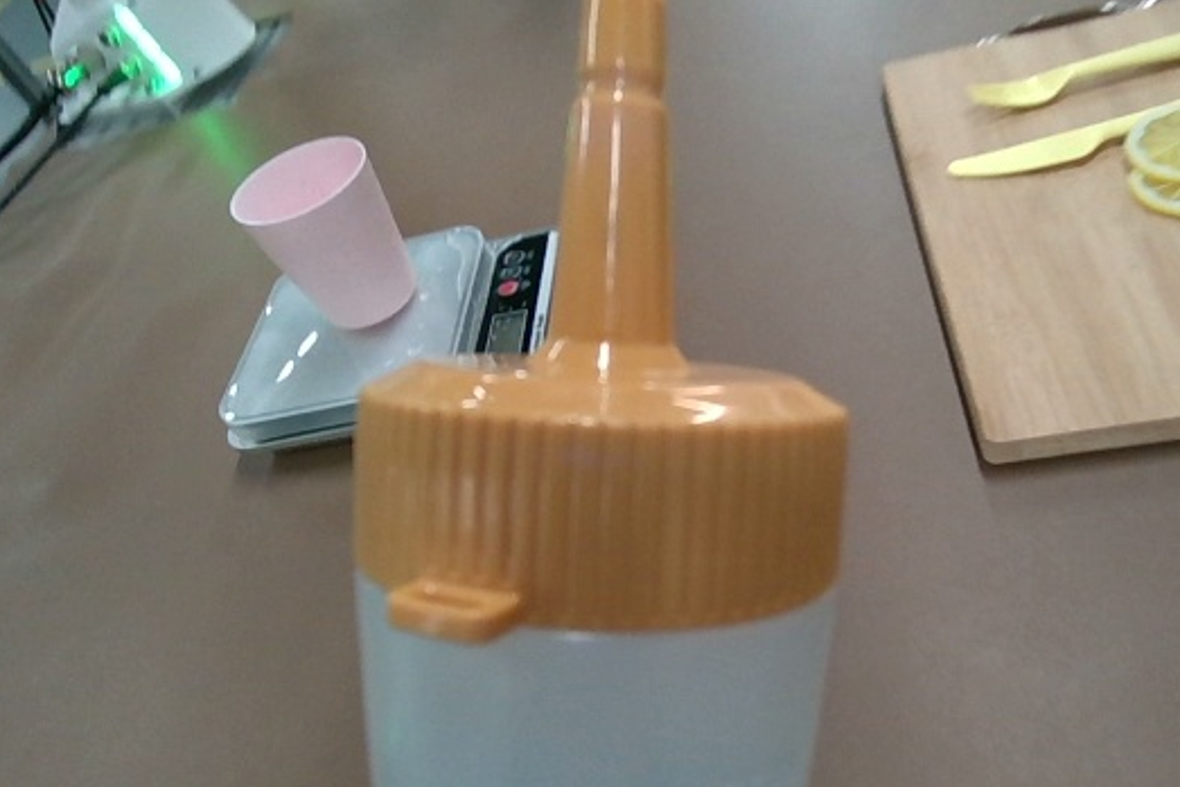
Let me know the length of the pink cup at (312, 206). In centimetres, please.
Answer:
10.2 cm, roughly.
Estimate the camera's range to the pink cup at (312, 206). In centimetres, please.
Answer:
Roughly 42.9 cm from the viewpoint.
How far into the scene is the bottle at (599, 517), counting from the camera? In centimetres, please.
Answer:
Maybe 7.6 cm.
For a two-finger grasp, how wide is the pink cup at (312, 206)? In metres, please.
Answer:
Somewhere near 0.065 m.
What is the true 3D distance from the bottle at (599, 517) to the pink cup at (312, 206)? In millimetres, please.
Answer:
Best guess: 414 mm.
